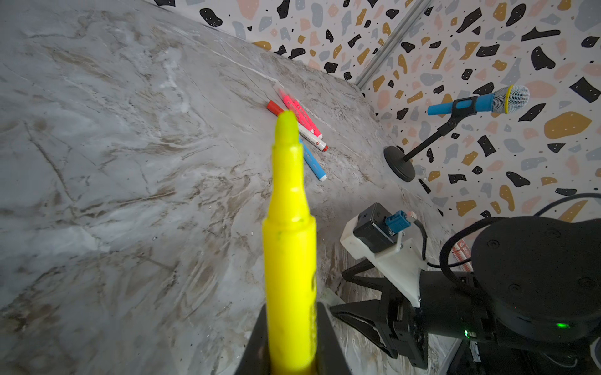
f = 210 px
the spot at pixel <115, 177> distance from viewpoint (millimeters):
215
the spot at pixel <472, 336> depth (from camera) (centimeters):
18
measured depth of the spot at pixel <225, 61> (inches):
16
